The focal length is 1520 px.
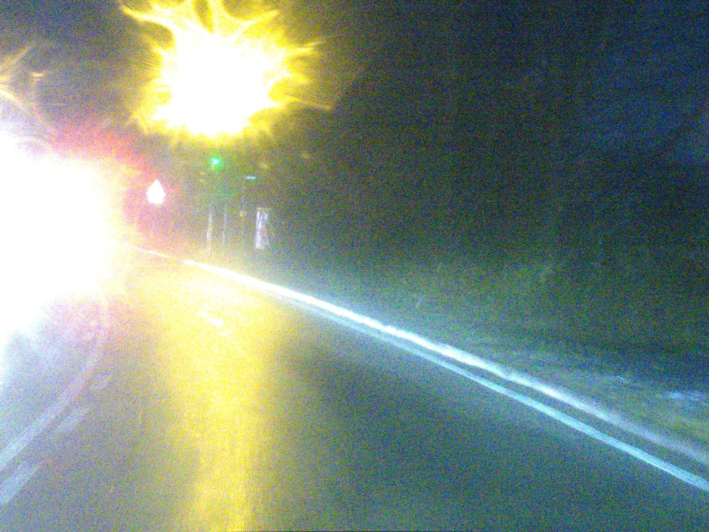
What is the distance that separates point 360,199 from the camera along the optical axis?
116 feet

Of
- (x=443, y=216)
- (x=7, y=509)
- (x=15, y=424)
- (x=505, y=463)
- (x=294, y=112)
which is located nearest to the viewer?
(x=7, y=509)

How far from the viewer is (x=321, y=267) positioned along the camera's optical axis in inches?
1473

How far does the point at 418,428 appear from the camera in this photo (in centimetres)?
1193

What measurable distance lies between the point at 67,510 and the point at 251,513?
1044mm

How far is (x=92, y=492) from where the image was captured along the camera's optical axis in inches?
350

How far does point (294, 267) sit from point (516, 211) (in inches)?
635

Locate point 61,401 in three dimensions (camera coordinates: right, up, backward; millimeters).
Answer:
(-2600, -1198, -13473)

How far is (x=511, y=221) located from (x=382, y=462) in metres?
16.3

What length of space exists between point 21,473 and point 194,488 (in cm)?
127

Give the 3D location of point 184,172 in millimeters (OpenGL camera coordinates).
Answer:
(-7981, 4344, -71177)

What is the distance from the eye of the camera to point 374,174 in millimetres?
29738

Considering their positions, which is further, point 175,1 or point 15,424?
point 175,1

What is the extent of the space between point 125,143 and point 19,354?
5511 cm

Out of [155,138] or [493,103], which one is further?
[155,138]

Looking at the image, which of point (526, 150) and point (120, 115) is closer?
point (526, 150)

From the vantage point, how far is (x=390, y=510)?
8333 millimetres

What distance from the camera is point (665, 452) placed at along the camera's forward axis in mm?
10659

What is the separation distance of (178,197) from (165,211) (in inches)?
34.6

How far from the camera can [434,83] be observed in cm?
3001

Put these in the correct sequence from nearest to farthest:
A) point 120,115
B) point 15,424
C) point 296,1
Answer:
point 15,424 < point 296,1 < point 120,115

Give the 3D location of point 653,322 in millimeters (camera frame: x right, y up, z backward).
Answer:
(5066, -957, -25775)

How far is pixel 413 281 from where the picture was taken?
99.2ft
